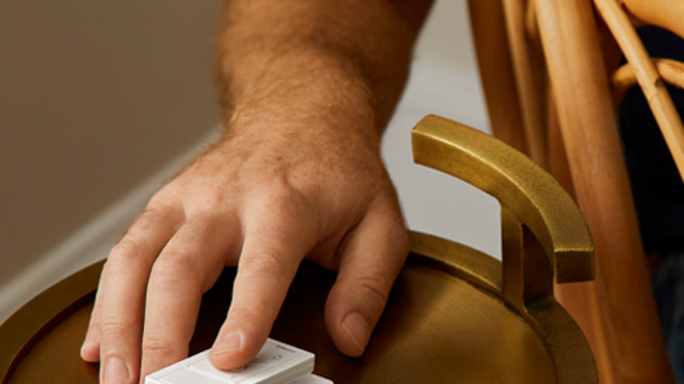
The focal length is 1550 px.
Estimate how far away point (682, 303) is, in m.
0.948
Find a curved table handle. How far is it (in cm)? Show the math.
Location: (522, 208)
Opposite edges: (435, 116), (576, 280)
Span in the image = √((576 - 435)² + (280 - 116)²) = 216 px
Actual span ≈ 10.3 cm
Depth = focal length × actual span / span in the image = 1550 × 10.3 / 216 = 73.9 cm
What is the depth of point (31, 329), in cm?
75.3
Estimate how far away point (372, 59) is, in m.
0.975
